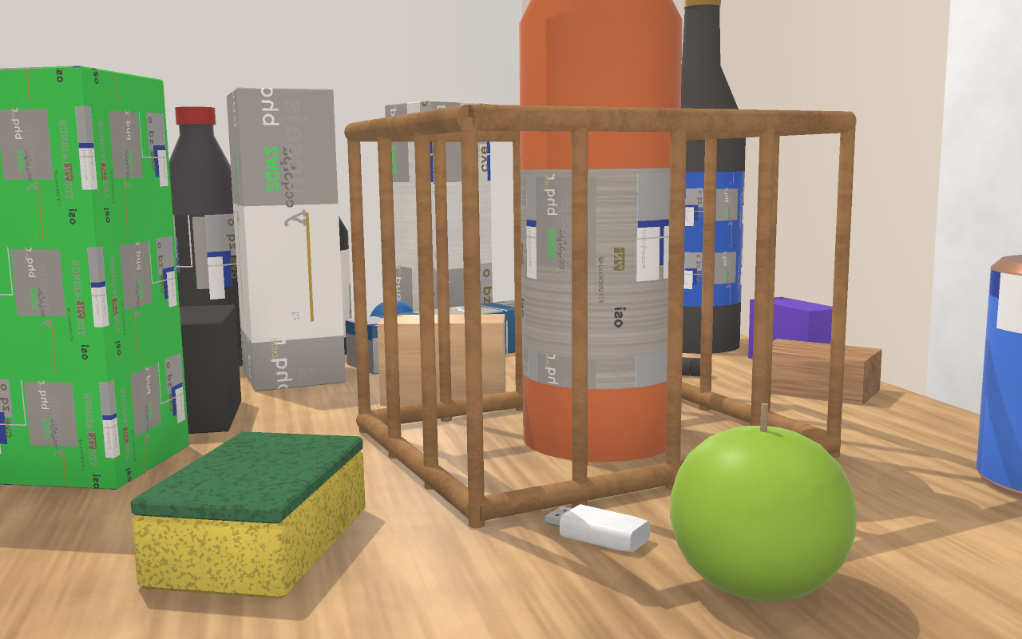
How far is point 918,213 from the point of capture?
4.209m

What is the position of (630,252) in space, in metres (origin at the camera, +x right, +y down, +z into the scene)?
(0.062, -0.035, 0.480)

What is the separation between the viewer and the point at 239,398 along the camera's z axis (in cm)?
62.1

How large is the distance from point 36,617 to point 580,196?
0.268 meters

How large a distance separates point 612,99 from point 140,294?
0.862ft

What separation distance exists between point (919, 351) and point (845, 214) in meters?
4.174

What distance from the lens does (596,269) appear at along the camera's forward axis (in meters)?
0.480

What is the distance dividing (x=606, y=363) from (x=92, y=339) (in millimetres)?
257

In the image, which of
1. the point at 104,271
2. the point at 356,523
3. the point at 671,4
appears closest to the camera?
the point at 356,523

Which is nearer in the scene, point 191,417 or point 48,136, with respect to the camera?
point 48,136

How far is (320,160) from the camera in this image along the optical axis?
65.6cm

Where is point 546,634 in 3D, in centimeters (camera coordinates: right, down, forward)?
(1.2, 10.7, 31.5)

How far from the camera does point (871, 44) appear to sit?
4297mm

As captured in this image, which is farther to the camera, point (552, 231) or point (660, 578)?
point (552, 231)

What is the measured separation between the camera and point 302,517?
35.6 cm

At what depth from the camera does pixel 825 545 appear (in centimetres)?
31.3

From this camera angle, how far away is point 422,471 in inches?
17.96
